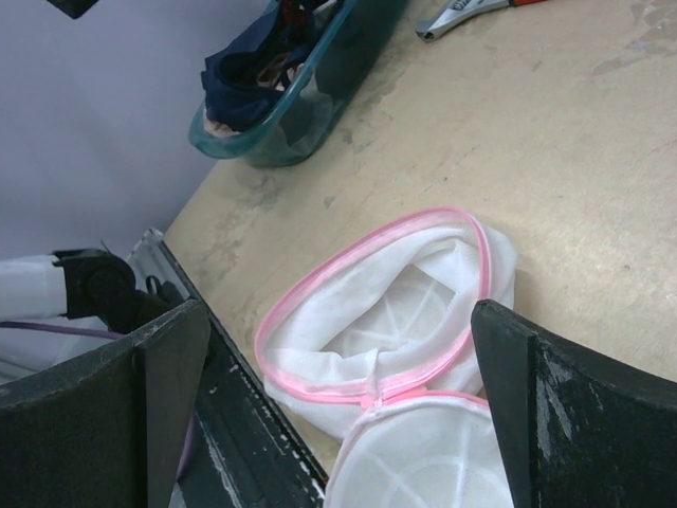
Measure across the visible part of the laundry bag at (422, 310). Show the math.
True span ≈ 19.2 cm
Opposite edges: (260, 367), (513, 279)
Span in the image = √((513 - 260)² + (367 - 279)²) = 268 px
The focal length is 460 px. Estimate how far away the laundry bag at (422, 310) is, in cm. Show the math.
Distance from the camera = focal length × true span / span in the image = 460 × 19.2 / 268 = 33.0 cm
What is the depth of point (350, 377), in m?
0.313
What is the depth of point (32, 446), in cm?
6.5
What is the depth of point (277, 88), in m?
0.539
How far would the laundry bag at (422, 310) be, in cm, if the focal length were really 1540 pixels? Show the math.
Distance from the camera = focal length × true span / span in the image = 1540 × 19.2 / 268 = 110.3 cm
